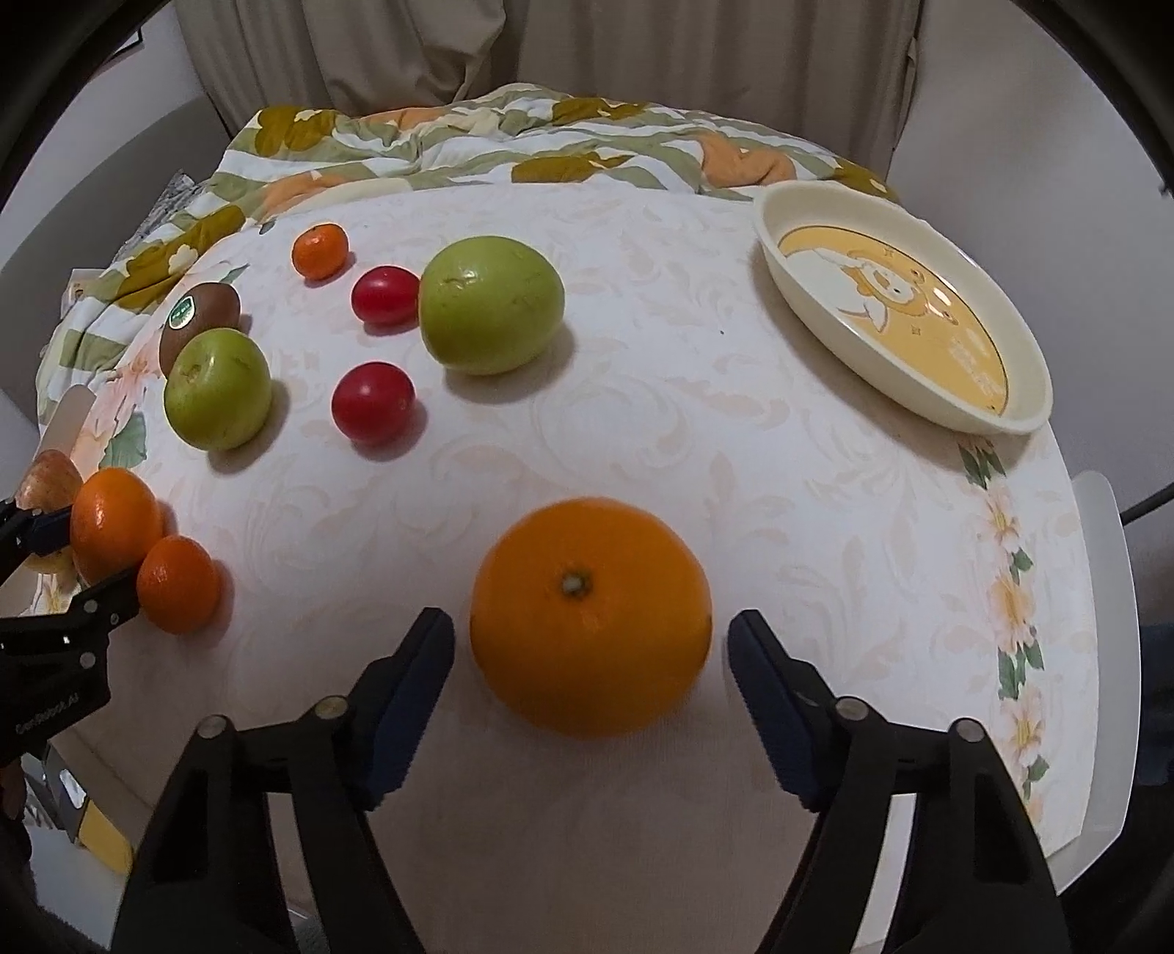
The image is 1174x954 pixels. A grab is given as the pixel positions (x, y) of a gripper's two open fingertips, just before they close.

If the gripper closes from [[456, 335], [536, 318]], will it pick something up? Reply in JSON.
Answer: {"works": false, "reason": "too_narrow"}

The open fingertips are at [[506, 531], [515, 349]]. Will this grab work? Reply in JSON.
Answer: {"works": false, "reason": "finger_hits_object"}

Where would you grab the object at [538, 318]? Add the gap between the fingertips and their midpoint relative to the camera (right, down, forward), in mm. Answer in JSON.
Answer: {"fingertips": [[399, 350], [593, 307]], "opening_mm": 77, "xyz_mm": [-35, -67, 161]}

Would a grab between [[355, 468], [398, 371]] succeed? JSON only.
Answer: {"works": true}

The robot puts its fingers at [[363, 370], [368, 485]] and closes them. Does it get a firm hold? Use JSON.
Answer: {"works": true}

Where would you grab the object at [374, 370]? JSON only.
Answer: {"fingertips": [[329, 390], [438, 456]]}

